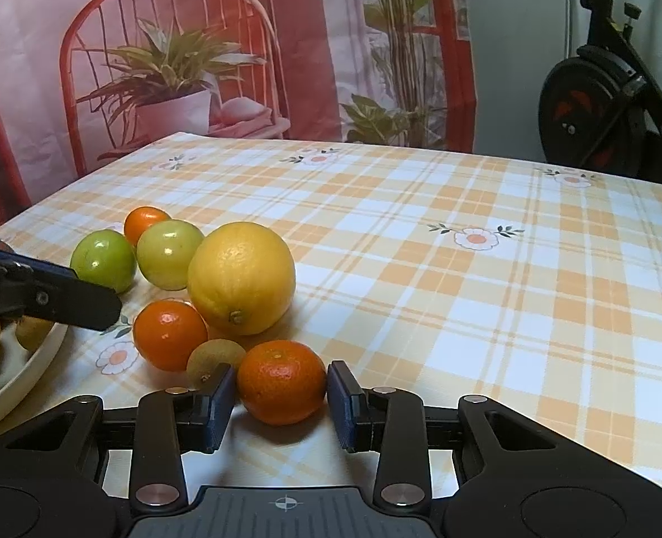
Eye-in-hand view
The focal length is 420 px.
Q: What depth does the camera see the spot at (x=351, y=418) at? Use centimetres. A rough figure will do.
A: 10
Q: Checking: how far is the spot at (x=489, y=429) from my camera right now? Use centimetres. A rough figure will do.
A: 8
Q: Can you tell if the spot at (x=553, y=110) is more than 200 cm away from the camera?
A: Nope.
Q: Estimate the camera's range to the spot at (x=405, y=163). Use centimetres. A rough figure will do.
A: 41
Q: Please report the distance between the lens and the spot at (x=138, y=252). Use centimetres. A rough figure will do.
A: 24
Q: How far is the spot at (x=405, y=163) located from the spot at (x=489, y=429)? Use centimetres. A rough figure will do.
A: 36
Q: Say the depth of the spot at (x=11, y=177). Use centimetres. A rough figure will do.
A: 58
